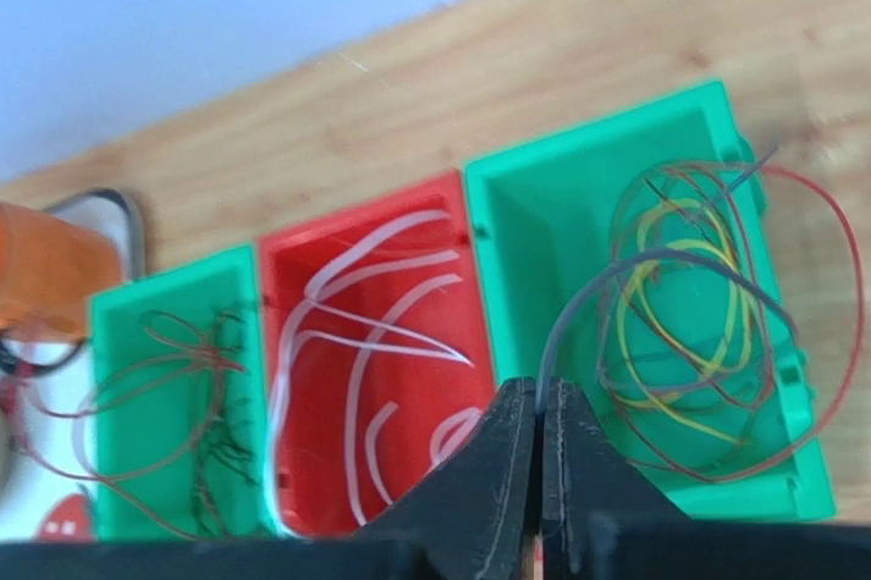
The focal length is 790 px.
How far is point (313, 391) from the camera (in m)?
0.402
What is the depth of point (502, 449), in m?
0.107
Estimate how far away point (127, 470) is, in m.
0.428
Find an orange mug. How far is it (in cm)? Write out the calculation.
Pixel: (17, 265)
Edges: (3, 329), (37, 211)
Size in the image = sqrt((37 - 3)**2 + (329 - 211)**2) = 123 px
True size ~ 7.7 cm
Distance = focal length * true size / size in the image = 790 * 7.7 / 123 = 49.5 cm
